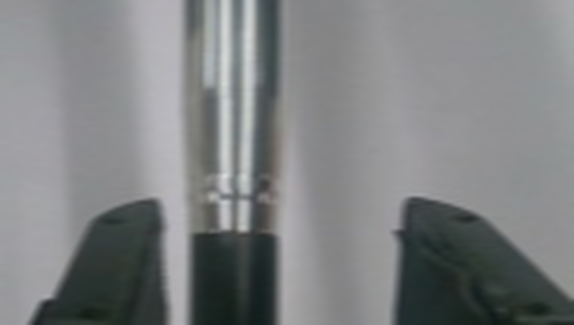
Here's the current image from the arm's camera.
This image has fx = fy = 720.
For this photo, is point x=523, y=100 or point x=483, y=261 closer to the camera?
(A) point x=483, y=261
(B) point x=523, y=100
(A)
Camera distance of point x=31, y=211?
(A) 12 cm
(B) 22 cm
(B)
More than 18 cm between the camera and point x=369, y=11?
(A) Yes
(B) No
(A)
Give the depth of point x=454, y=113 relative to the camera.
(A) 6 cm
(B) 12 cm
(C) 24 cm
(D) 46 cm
(C)
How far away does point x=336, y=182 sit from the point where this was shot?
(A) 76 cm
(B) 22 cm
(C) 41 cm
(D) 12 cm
(B)
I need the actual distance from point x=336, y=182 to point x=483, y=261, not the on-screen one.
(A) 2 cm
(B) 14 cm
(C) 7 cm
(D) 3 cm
(B)
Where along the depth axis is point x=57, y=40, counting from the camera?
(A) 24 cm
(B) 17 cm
(A)
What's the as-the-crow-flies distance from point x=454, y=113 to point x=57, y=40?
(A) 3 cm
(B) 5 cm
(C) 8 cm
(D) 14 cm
(D)
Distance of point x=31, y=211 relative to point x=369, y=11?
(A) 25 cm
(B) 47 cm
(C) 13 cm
(C)
